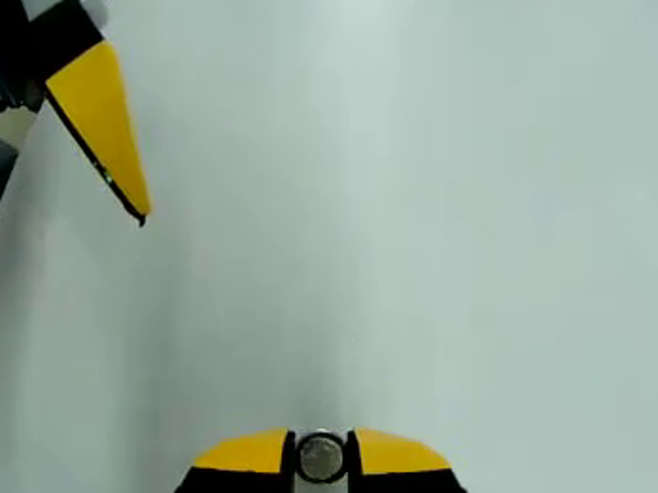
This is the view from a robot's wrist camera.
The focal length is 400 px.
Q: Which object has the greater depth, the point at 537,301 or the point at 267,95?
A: point at 267,95
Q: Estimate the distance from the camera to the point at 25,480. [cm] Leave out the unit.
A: 12.2
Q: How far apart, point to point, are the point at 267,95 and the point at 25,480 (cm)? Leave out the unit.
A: 23.8
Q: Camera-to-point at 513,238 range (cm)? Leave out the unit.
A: 18.2
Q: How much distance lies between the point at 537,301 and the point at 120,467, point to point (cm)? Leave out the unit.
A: 20.3
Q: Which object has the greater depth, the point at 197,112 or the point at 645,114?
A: point at 645,114
